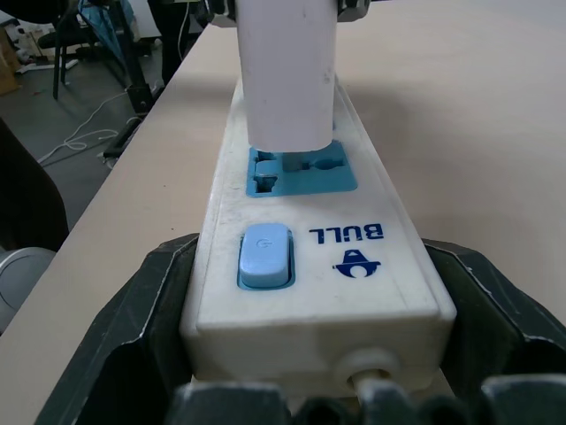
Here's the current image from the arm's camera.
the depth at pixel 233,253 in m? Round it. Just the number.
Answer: 0.08
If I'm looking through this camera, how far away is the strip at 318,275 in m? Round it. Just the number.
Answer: 0.07
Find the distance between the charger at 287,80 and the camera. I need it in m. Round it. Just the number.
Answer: 0.08
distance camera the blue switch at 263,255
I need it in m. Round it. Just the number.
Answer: 0.07
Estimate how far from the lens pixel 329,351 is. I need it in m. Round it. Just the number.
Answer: 0.07
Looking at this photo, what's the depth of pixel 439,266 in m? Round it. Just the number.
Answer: 0.08
